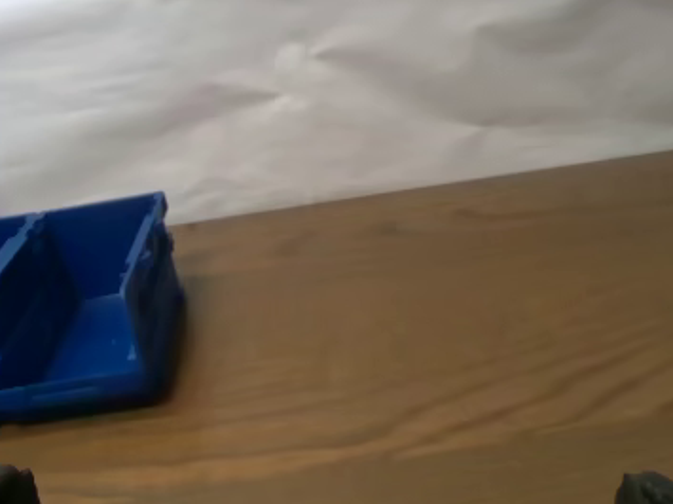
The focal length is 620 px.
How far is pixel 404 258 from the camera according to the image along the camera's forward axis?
50.3 centimetres

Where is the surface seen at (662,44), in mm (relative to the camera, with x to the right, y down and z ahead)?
(298, -190, 577)

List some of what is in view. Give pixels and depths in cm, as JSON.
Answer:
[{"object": "tray", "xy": [156, 296], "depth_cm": 40.9}]

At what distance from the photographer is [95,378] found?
0.357 m

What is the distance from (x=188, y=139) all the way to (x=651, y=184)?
0.425 meters

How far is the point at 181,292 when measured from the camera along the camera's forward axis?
48.1cm

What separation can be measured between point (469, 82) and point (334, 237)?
190mm

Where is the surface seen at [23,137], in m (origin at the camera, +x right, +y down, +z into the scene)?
(-0.282, -0.103, 0.562)

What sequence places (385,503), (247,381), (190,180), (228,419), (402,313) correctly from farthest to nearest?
(190,180)
(402,313)
(247,381)
(228,419)
(385,503)

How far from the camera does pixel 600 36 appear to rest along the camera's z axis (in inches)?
22.37

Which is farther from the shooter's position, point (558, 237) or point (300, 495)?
point (558, 237)

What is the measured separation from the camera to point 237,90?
560 mm

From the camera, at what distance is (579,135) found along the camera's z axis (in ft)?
2.014

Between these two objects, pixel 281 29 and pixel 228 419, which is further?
pixel 281 29

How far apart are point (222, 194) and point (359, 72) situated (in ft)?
0.565

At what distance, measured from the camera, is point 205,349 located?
42.7 centimetres

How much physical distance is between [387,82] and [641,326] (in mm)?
307

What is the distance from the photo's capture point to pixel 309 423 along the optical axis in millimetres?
349
